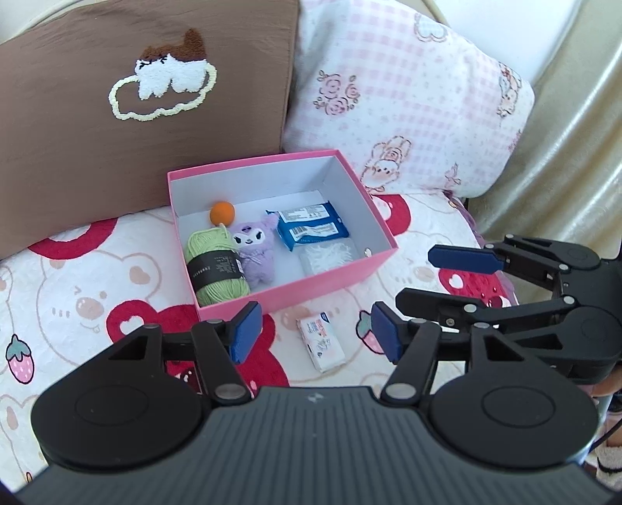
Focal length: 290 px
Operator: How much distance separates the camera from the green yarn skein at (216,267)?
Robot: 13.8 inches
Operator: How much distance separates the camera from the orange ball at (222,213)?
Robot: 17.4 inches
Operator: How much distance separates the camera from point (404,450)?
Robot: 1.6 inches
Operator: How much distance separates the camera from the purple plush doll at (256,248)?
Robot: 16.7 inches
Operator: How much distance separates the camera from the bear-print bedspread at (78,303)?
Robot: 12.7 inches
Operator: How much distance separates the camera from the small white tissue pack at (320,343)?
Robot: 15.5 inches
